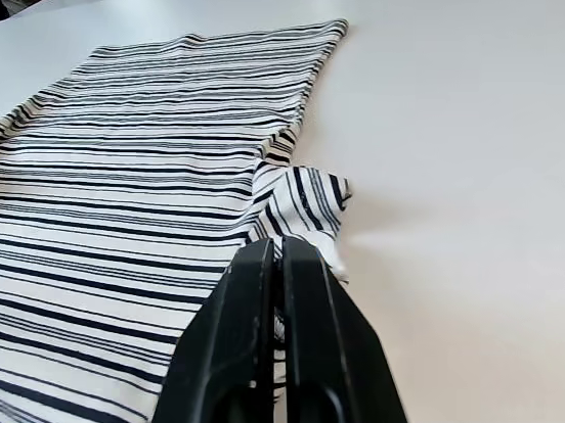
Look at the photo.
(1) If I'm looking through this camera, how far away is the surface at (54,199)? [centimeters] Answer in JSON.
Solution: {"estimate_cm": 23.5}
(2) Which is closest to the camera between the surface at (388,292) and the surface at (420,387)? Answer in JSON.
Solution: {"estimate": "surface at (420,387)"}
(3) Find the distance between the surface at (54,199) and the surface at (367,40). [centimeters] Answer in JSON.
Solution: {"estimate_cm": 30.8}
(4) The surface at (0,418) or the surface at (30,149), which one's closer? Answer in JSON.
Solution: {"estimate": "surface at (0,418)"}
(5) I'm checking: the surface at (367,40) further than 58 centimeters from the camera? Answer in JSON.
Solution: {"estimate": false}
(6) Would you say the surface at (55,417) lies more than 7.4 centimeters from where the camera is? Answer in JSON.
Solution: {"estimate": true}
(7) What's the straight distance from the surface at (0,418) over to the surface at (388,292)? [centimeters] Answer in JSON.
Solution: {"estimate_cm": 18.0}
